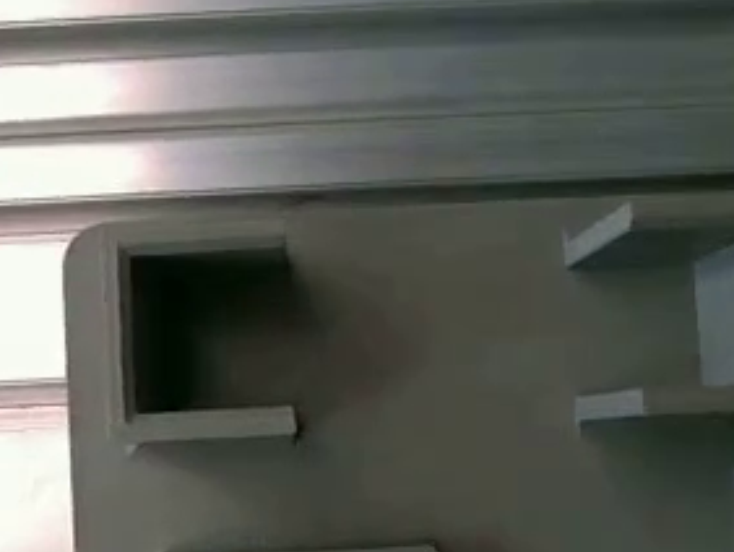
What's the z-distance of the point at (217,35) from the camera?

23.7 cm or so.

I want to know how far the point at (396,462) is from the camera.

Somewhere near 21.8 cm.

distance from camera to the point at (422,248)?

About 22.6 cm from the camera.

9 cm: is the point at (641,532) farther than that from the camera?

yes

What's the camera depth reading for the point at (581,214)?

Somewhere near 23.0 cm.

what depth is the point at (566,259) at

Somewhere near 22.7 cm.

